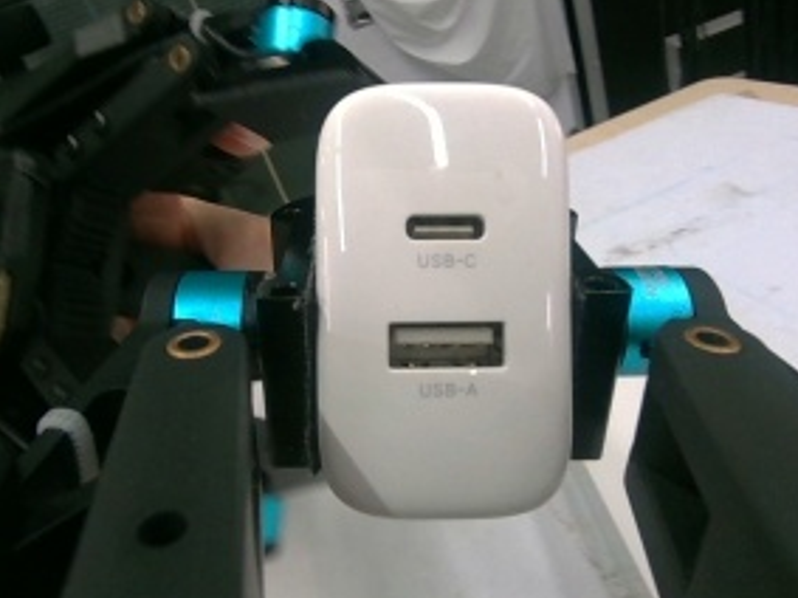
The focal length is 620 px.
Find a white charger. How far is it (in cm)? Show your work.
Position in the image: (444, 294)
Opposite edges: (442, 83), (442, 517)
Size in pixels = 517 − 83 = 434 px
Actual size ≈ 6.1 cm
Depth = focal length × actual size ÷ size in pixels = 620 × 6.1 ÷ 434 = 8.7 cm
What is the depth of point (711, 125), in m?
0.531
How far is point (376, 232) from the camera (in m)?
0.085
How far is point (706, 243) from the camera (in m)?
0.386
